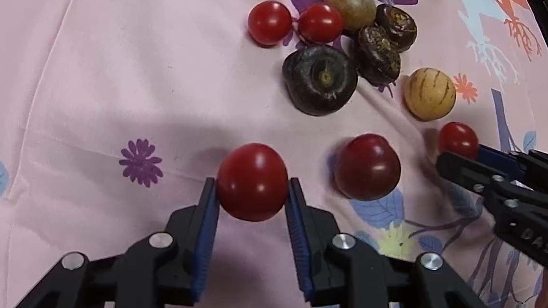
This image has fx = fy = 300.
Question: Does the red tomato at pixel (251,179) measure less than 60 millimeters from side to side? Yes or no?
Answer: yes

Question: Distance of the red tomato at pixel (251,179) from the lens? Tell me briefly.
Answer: The z-distance from the camera to the red tomato at pixel (251,179) is 109 millimeters.

